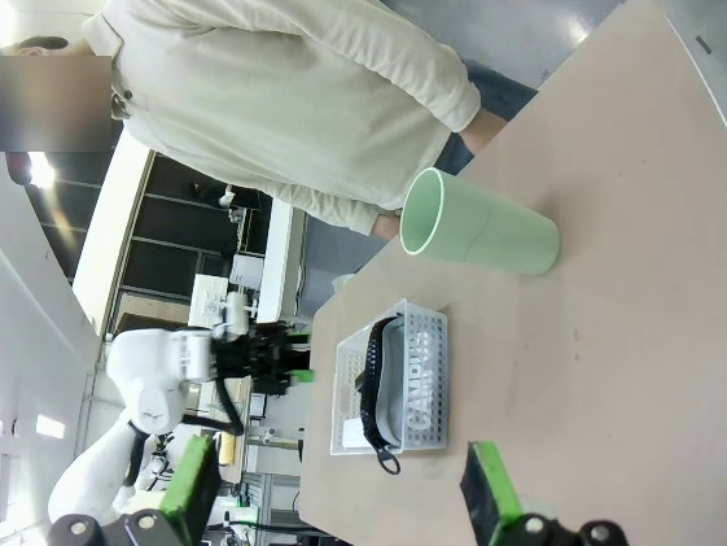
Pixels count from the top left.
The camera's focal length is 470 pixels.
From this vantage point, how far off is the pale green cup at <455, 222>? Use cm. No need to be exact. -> 41
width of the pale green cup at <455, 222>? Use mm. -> 70
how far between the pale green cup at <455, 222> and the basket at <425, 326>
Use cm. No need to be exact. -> 25
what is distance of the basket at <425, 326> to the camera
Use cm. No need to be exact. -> 64
